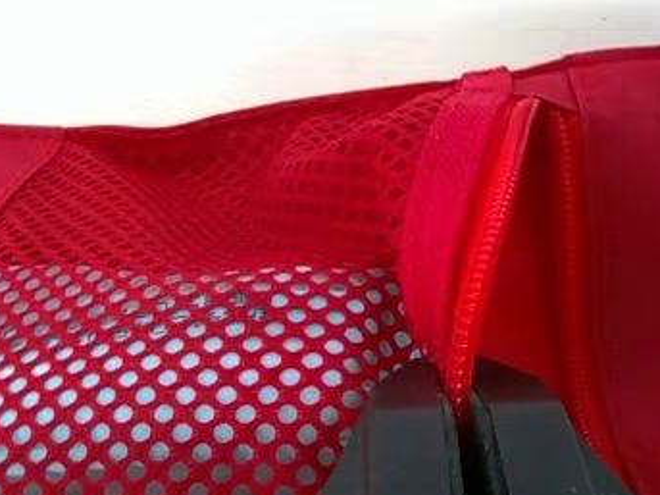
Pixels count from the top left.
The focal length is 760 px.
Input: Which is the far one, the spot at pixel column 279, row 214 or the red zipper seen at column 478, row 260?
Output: The spot at pixel column 279, row 214.
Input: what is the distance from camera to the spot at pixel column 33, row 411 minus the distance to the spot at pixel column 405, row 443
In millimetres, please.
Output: 39 mm.
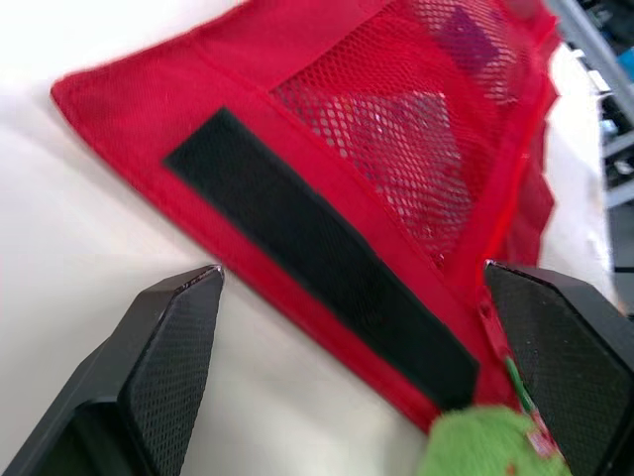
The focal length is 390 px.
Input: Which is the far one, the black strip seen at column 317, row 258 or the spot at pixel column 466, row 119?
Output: The spot at pixel column 466, row 119.
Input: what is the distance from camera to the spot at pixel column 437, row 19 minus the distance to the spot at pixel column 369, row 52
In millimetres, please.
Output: 45 mm.
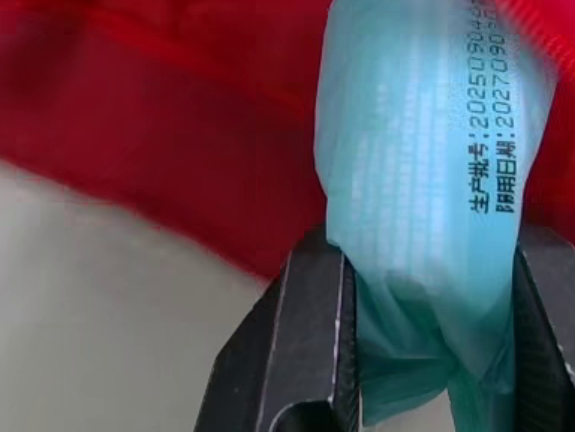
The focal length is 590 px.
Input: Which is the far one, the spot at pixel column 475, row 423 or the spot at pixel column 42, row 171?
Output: The spot at pixel column 42, row 171.
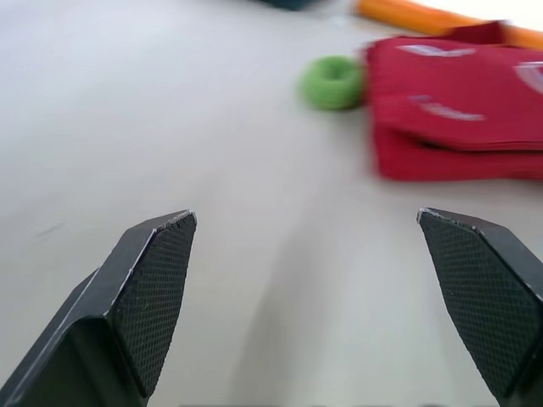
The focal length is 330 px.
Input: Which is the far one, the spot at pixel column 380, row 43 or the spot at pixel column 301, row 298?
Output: The spot at pixel column 380, row 43.
